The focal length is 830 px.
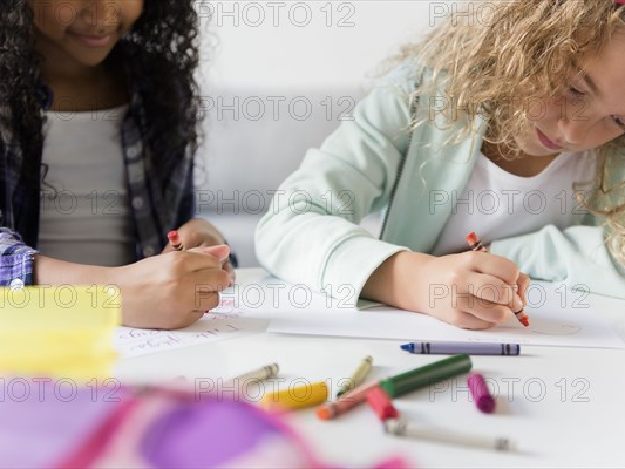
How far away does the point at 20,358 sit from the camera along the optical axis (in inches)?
13.7

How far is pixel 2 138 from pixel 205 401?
0.85 meters

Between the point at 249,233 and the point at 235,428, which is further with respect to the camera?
the point at 249,233

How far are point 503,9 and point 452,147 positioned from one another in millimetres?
187

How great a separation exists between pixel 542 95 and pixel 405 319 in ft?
1.06

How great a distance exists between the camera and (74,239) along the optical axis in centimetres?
114

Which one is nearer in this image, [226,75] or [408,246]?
[408,246]

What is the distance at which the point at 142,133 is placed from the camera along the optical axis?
118cm

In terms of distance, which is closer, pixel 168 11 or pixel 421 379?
pixel 421 379

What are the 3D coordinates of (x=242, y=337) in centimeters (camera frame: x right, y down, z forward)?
(-6, 9, 73)

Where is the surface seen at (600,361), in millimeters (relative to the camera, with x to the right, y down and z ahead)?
(244, 108, 703)

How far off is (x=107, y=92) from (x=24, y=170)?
0.66ft

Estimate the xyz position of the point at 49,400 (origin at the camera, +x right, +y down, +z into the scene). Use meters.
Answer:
(-0.10, 0.06, 0.31)

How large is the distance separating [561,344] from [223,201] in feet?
3.35

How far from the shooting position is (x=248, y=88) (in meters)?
1.71

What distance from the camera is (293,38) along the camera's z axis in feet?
5.95

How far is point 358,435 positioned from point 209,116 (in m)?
1.20

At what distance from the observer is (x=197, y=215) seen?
5.42 ft

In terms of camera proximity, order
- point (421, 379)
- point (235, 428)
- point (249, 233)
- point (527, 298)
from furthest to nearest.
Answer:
point (249, 233)
point (527, 298)
point (421, 379)
point (235, 428)

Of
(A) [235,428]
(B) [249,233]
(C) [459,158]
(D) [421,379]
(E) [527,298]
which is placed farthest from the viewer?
(B) [249,233]

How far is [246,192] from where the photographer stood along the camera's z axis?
1624 millimetres

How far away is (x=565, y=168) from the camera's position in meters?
1.15

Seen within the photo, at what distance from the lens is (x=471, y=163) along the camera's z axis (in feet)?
3.53
